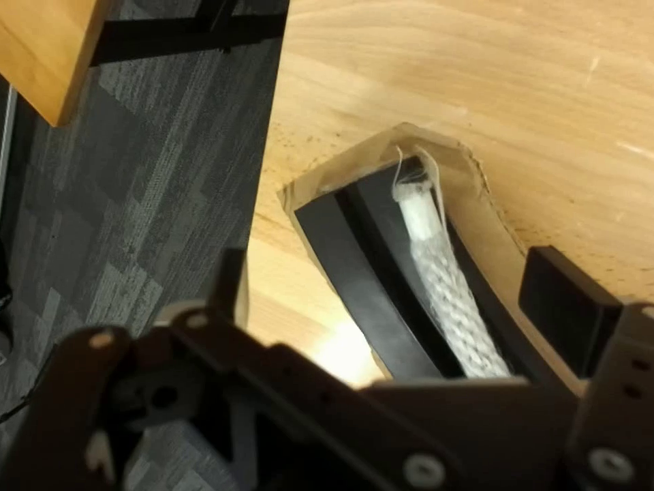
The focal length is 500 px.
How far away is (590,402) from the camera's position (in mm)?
80

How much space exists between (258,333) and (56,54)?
0.442 metres

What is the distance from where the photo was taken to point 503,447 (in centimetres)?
8.1

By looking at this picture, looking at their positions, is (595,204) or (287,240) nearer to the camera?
(595,204)

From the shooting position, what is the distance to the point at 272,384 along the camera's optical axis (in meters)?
0.085

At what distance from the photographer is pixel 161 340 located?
0.110 meters

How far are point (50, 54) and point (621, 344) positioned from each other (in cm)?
66.6

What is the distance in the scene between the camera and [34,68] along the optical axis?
603 mm

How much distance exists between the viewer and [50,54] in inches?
22.95

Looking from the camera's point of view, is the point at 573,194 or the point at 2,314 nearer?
the point at 573,194

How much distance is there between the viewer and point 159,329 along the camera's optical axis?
115 millimetres

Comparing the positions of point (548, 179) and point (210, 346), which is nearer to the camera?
point (210, 346)

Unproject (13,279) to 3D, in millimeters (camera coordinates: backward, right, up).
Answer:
(-2206, -1421, -156)

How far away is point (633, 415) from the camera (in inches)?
3.10

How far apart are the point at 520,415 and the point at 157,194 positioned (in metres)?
1.630

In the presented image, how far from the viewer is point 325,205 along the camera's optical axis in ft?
0.780

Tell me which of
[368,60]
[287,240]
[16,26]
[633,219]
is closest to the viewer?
[633,219]

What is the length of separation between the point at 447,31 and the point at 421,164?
0.073m

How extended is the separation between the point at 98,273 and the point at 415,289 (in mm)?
1908

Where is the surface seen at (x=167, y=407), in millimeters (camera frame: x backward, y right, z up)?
(-112, -36, -37)

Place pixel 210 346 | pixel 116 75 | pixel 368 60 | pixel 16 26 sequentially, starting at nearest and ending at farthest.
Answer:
pixel 210 346 < pixel 368 60 < pixel 16 26 < pixel 116 75

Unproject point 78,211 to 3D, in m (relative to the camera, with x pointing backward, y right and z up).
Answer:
(-1.811, -0.920, 0.127)

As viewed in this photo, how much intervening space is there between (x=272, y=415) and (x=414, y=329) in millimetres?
160
